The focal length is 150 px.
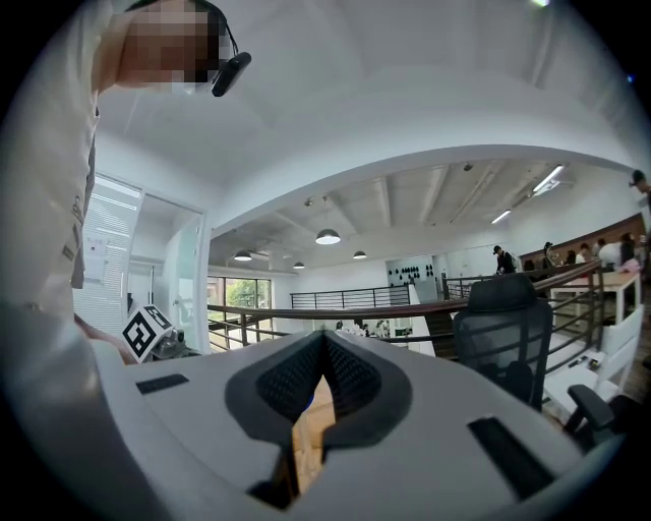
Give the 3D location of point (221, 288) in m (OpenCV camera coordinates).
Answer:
(-4.543, 1.369, 5.800)

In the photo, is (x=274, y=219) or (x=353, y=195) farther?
(x=274, y=219)

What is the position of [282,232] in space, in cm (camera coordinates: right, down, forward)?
(-181.9, -100.3, 613.4)

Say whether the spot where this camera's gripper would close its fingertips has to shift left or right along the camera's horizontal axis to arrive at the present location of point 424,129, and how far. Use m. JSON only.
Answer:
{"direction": "right", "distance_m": 0.911}

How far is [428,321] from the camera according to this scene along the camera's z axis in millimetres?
3800

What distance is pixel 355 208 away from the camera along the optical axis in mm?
5126

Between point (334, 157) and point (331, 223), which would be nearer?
point (334, 157)

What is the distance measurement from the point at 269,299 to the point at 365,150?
8218 millimetres

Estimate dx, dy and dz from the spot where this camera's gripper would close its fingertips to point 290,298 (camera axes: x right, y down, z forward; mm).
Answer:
(-2070, 2361, 8433)

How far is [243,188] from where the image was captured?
197.4 centimetres

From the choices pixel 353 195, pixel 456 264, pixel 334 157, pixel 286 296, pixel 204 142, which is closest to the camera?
pixel 334 157

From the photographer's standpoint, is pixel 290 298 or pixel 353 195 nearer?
pixel 353 195

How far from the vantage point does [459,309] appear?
799 mm

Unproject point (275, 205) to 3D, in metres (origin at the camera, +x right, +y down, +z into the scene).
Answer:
(-0.616, -0.622, 1.739)

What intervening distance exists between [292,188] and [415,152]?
122.6 cm

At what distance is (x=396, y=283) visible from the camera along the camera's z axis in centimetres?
751.1

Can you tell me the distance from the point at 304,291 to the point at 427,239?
21.985 feet

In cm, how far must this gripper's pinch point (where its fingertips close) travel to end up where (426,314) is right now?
112.3

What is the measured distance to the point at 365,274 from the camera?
7232 mm

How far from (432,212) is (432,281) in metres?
3.683

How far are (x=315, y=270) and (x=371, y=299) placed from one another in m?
3.260

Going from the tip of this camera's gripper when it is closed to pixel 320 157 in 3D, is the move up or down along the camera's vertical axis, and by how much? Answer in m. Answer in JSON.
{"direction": "up", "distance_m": 1.102}

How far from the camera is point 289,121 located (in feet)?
6.037

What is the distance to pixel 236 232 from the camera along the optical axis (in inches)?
211.93

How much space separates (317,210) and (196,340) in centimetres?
451.8

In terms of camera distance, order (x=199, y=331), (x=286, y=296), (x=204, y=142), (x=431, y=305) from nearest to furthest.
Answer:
1. (x=431, y=305)
2. (x=199, y=331)
3. (x=204, y=142)
4. (x=286, y=296)

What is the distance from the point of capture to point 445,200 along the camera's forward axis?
423.7 centimetres
